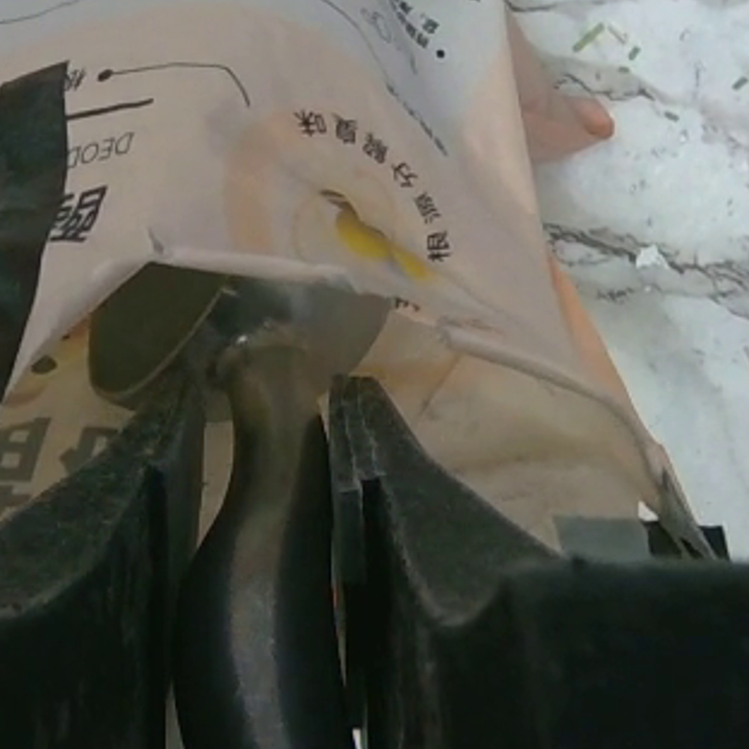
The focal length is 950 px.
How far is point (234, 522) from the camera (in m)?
0.111
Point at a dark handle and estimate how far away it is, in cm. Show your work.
Pixel: (258, 656)
Opposite edges: (178, 613), (328, 594)
Size in the image = sqrt((328 - 178)**2 + (613 - 594)**2) = 151 px
True size ~ 1.6 cm
Depth = focal length * true size / size in the image = 950 * 1.6 / 151 = 10.1 cm
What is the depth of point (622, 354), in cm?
30.9
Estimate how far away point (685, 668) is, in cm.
3.2
